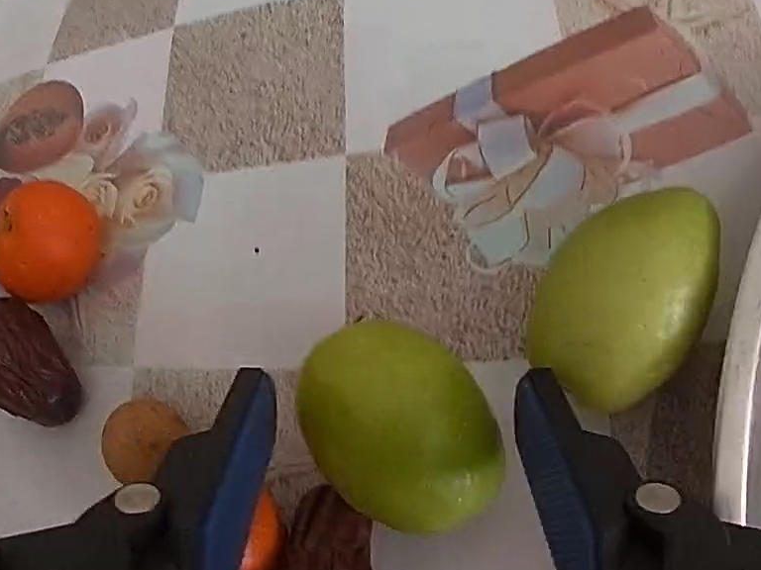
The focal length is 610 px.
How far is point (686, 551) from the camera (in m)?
0.063
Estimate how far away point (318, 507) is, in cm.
12.6
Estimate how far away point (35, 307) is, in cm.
18.1
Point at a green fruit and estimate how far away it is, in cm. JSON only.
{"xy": [394, 421], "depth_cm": 11.3}
